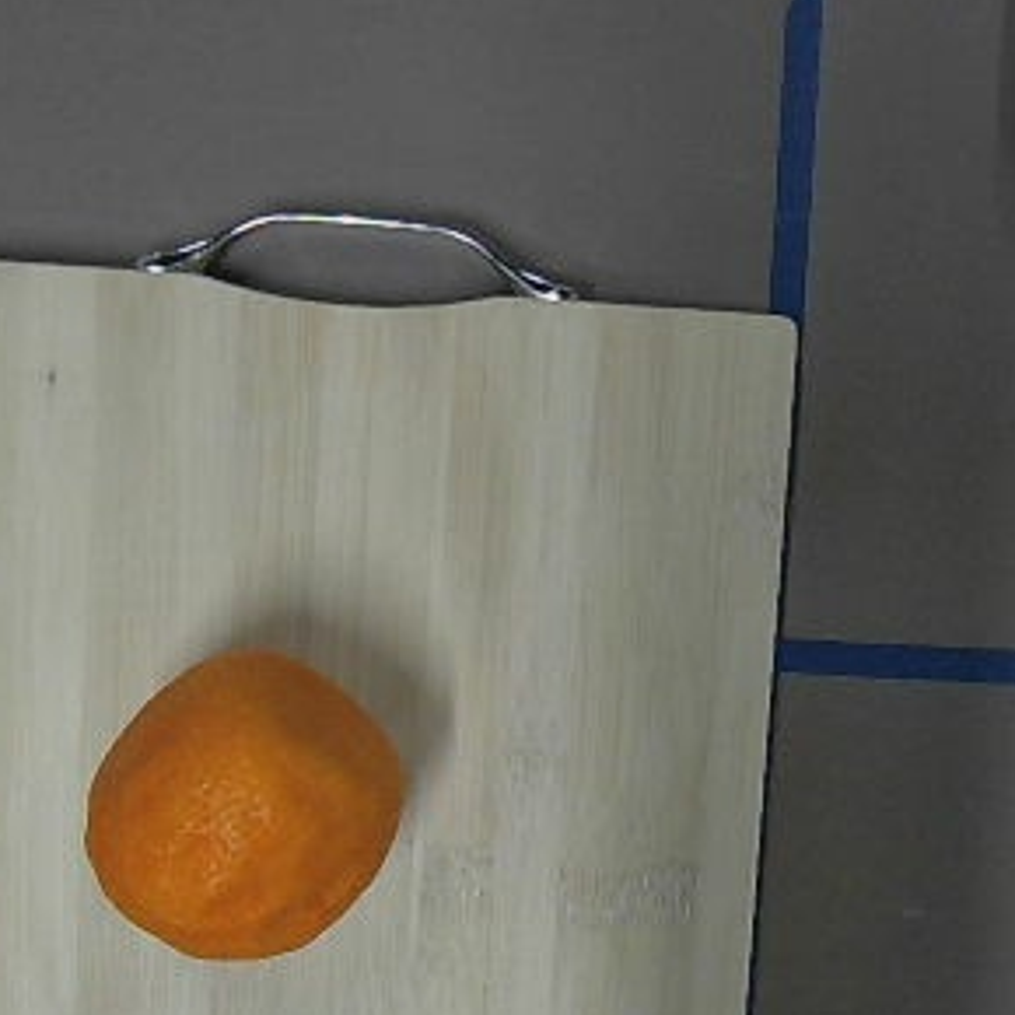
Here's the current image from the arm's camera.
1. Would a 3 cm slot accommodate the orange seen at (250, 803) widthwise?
No
